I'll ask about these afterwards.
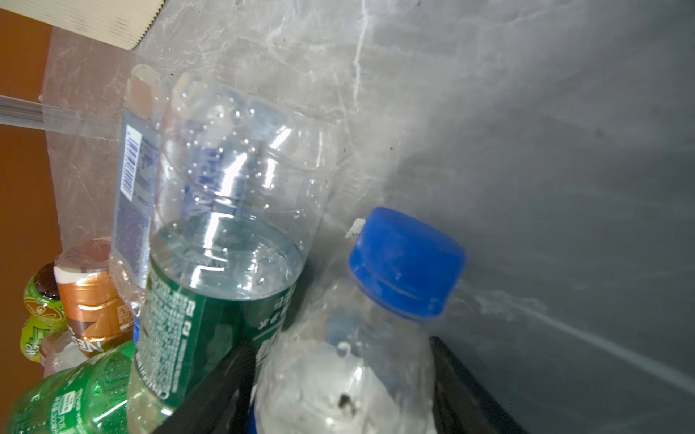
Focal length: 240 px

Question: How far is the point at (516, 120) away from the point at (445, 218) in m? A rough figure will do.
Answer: 0.04

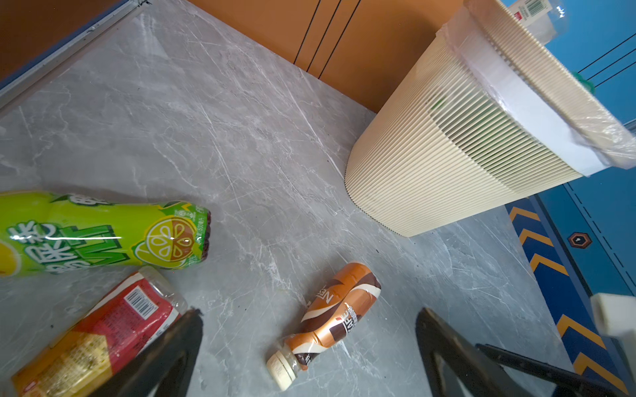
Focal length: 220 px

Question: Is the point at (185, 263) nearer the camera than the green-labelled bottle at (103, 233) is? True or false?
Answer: False

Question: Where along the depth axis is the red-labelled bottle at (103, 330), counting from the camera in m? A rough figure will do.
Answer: 0.17

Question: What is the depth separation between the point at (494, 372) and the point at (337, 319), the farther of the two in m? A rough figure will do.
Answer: 0.19

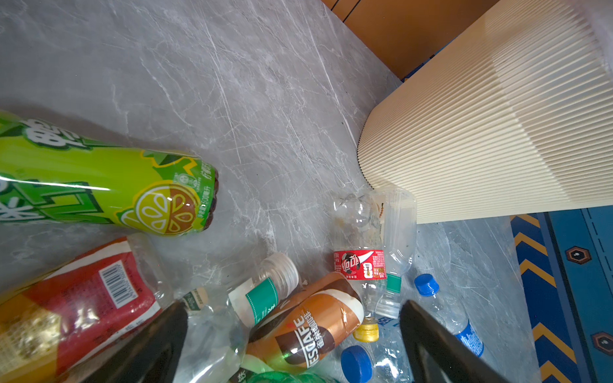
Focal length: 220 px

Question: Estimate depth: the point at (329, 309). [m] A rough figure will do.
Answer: 0.21

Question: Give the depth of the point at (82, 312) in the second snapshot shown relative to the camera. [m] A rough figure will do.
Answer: 0.21

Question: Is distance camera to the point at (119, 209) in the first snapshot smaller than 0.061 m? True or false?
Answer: False

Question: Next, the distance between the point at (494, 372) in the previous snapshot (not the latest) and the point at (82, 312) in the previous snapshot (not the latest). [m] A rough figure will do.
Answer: 0.31

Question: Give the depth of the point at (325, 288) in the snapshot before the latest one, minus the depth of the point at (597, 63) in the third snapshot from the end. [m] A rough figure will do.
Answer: 0.22

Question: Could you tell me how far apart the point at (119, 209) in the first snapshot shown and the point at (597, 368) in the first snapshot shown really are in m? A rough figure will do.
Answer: 0.21

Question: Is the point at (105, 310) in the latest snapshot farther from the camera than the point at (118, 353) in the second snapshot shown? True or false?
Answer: False

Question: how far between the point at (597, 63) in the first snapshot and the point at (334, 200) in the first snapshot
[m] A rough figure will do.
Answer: 0.10

